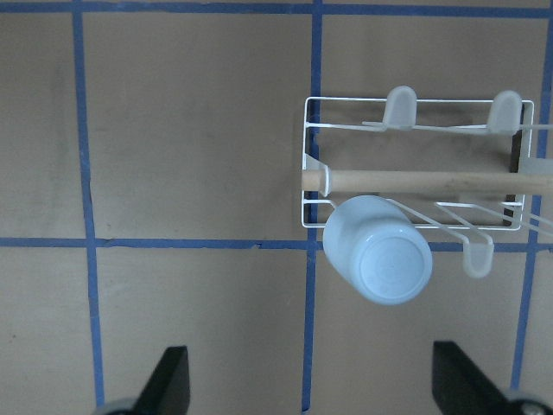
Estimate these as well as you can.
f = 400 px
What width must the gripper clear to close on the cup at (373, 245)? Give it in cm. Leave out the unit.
6.0
